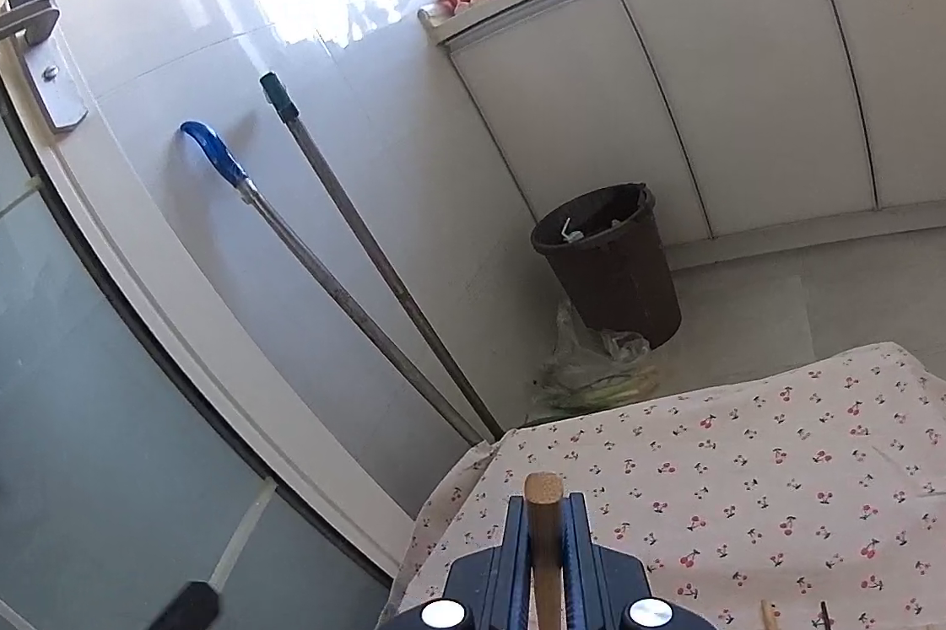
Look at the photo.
the handle seen at (x=197, y=131) depth estimate = 0.460 m
the brown bin - width = 0.216 m
